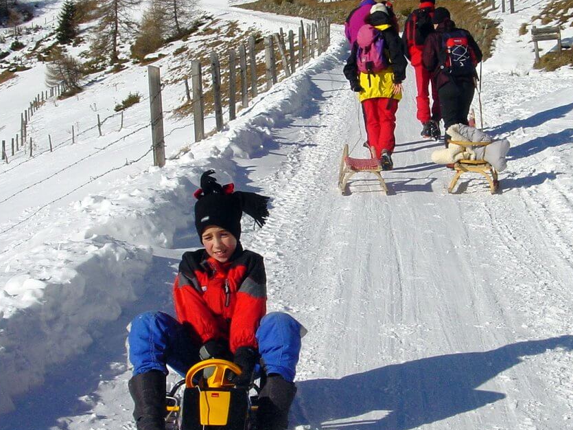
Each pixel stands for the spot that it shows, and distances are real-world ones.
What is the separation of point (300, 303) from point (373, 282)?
67 cm

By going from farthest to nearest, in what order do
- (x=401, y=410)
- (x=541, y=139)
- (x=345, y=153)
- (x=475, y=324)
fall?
(x=541, y=139), (x=345, y=153), (x=475, y=324), (x=401, y=410)

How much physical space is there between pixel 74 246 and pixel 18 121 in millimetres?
44373

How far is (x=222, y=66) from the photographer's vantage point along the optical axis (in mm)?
38642

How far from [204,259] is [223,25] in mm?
58898

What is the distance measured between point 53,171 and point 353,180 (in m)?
15.2

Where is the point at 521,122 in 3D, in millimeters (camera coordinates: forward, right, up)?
(11783, 3715, 1463)

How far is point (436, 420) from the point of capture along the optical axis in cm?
379

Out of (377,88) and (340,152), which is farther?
(340,152)

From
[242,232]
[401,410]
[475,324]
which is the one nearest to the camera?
[401,410]

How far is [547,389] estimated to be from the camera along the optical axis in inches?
158

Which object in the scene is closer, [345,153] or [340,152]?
[345,153]

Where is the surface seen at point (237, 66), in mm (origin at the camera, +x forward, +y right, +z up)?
(38316, -2474, 7448)

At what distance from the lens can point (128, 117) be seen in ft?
128

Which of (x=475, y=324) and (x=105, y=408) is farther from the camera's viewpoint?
(x=475, y=324)

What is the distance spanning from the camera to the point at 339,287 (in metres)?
5.74

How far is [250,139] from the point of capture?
10.6 metres

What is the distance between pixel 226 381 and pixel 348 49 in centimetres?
2644

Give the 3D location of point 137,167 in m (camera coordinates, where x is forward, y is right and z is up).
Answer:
(13.61, -2.64, 0.85)

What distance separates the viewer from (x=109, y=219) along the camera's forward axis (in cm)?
651

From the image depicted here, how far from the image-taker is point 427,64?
9.88 metres

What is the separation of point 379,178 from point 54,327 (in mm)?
4645

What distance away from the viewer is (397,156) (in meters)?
10.5
